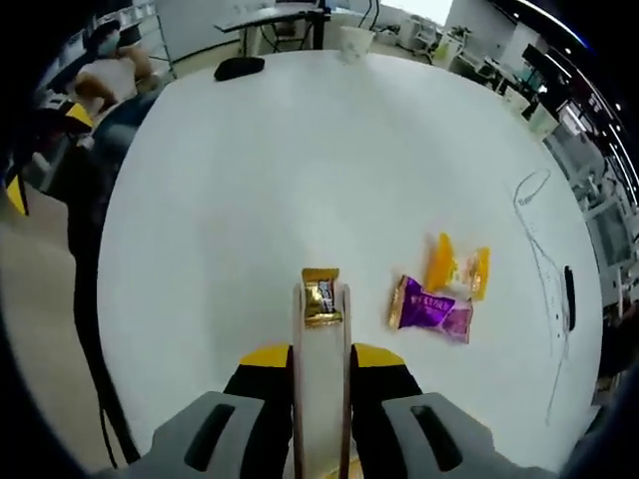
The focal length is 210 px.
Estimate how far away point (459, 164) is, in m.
0.22
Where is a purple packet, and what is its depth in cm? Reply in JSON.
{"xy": [417, 308], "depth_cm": 14.4}
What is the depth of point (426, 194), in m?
0.20
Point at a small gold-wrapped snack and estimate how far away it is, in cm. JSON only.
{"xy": [320, 311], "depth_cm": 14.1}
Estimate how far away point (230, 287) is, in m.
0.15
